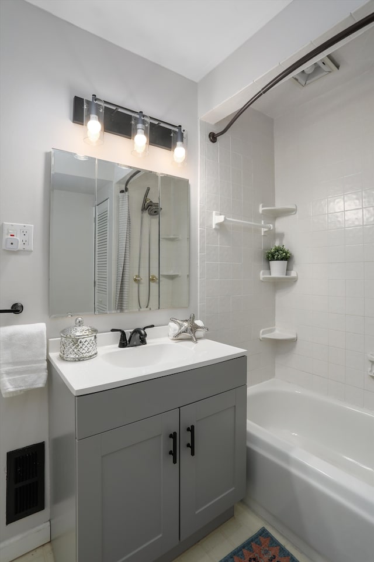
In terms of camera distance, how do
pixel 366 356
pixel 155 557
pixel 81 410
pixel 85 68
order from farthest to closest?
pixel 366 356
pixel 85 68
pixel 155 557
pixel 81 410

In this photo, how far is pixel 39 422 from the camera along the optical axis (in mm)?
1408

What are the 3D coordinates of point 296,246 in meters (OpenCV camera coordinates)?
(0.87, -0.28, 2.32)

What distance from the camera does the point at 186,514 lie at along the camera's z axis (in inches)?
49.4

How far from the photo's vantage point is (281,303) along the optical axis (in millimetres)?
2426

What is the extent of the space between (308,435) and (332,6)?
7.88 ft

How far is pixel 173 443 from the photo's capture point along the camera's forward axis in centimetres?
119

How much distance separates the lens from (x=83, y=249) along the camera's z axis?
4.89ft

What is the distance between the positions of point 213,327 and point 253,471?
0.86 m

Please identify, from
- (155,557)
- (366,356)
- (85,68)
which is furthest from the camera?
(366,356)

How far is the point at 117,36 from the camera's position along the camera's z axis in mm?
1564

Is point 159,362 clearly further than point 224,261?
No

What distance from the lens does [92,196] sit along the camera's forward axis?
151 cm

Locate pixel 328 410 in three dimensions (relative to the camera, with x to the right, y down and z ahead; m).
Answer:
(0.97, 0.89, 2.01)

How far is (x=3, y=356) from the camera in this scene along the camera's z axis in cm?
123

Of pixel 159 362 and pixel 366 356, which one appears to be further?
pixel 366 356

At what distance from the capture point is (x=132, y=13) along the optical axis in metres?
1.45

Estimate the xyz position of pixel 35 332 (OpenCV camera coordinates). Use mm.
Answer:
(-669, 227, 1293)

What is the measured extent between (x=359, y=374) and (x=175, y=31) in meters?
2.32

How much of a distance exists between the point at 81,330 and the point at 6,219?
1.98ft

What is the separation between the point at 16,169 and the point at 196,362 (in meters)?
1.19

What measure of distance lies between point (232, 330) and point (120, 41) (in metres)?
1.90

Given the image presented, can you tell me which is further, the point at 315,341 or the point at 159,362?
the point at 315,341
